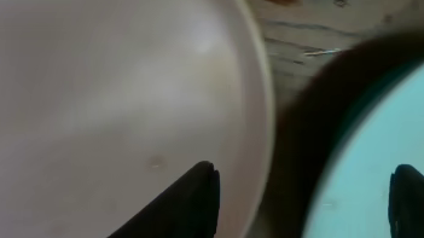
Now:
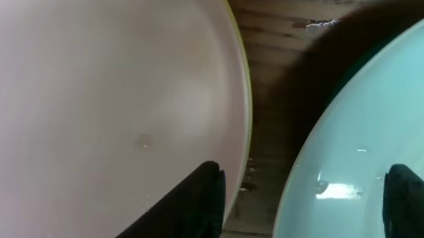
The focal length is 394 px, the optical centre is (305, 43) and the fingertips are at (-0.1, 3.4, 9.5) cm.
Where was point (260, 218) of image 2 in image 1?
[259, 236]
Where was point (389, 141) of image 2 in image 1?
[394, 159]
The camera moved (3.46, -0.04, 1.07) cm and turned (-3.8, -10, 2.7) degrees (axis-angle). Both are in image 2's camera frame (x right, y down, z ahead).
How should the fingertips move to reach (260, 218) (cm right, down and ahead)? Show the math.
In image 1: (259, 236)
Lens distortion: small
Without the rotation = (259, 236) rotated by (3.8, 10, -2.7) degrees = (337, 204)
Disparity in x = 337 − 260 = 77 px
Pixels from centre = 337 − 305 = 32 px
Depth = (focal length × move right − pixels from centre × move ahead) ÷ disparity = (394 × 3.46 − 32 × 1.07) ÷ 77 = (1363.24 − 34.24) ÷ 77 = 1329 ÷ 77 = 17.3 cm
Right of the camera = (x − centre x) × depth ÷ focal length = (260 − 305) × 17.3 ÷ 394 = -2.0 cm
Down from the camera = (y − centre y) × depth ÷ focal length = (218 − 43) × 17.3 ÷ 394 = 7.7 cm
From the fingertips = (right, down, depth) − fingertips = (-2.0, 7.7, 17.3) − (-0.1, 3.4, 9.5) = (-1.9, 4.3, 7.8) cm
Between the fingers? no
